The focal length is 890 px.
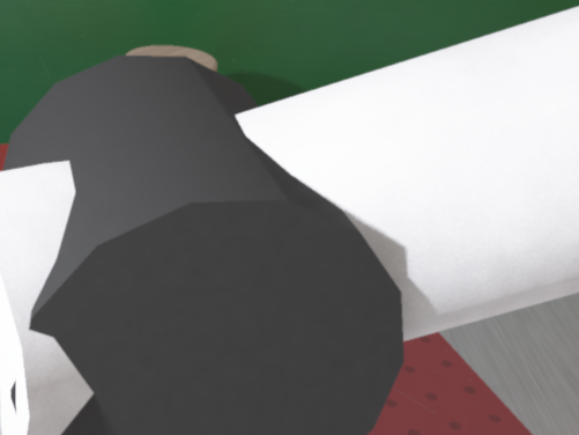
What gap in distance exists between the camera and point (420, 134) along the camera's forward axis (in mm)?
239

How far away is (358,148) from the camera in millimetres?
241

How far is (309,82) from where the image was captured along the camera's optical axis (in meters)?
1.071

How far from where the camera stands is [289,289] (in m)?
0.229

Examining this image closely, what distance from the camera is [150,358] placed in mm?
225

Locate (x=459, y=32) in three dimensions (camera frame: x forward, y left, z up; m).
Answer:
(1.065, -0.202, 0.220)

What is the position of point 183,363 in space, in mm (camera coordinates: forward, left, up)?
(229, 27, -38)

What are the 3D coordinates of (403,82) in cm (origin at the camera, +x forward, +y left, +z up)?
(25.2, -3.2, 3.8)

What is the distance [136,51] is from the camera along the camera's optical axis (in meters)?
0.774

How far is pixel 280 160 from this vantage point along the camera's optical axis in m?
0.246

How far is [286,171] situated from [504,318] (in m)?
0.473

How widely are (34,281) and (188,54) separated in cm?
59.0

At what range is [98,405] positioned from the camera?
22.7cm

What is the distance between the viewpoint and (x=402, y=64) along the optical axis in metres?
0.265
